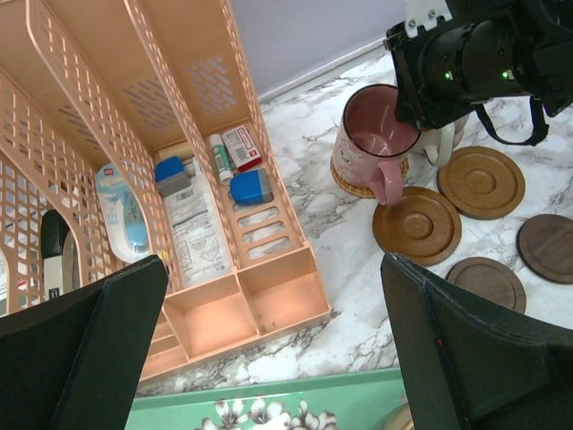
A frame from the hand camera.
Operator: What's the depth of the spot at pixel (153,374) in this frame?
Robot: About 39 centimeters
Operator: Range to the spot at pixel (153,325)?
Robot: About 14 centimeters
Operator: distance camera the spot at pixel (339,320)
Robot: About 44 centimeters
